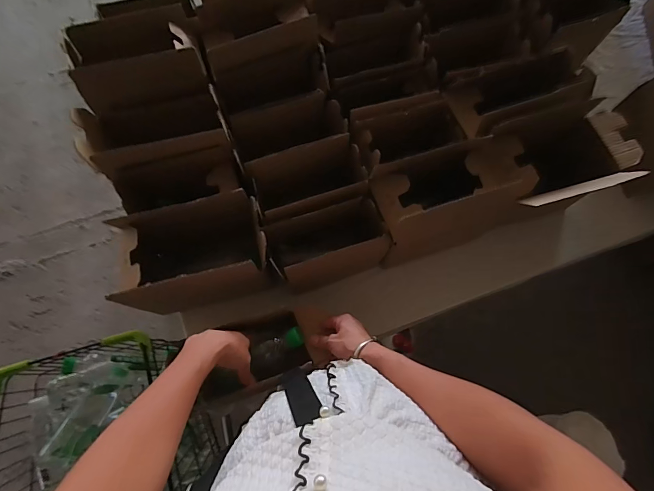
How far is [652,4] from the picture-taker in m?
1.014

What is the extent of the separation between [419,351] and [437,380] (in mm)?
1098

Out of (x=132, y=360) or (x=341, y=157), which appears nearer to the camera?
(x=341, y=157)

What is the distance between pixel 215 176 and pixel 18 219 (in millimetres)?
1463

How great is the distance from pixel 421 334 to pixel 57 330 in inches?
59.31

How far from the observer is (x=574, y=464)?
296mm

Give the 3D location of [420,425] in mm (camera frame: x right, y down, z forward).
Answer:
(97, 186, 375)

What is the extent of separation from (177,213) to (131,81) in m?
0.298

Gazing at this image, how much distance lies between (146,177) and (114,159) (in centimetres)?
5.6

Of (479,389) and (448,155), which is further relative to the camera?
(448,155)

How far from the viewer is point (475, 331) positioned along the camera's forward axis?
148.1cm

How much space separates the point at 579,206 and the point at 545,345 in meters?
0.717

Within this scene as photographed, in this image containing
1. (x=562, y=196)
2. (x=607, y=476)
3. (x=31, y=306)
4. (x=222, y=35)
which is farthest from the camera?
(x=31, y=306)

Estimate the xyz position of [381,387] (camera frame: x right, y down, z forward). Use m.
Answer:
(0.062, 0.164, 0.419)

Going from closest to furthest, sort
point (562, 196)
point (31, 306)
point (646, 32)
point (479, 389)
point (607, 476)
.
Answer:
point (607, 476) → point (479, 389) → point (562, 196) → point (646, 32) → point (31, 306)

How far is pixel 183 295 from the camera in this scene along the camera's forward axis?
63.8 centimetres

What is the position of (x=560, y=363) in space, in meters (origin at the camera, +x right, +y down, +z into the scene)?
(0.865, 0.439, 1.349)

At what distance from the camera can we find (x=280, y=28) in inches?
26.91

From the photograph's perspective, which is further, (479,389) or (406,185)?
(406,185)

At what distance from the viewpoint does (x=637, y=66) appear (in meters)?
1.008

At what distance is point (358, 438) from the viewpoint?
0.296 m

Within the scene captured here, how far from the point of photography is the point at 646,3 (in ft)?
3.389

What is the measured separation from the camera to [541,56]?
0.728 m
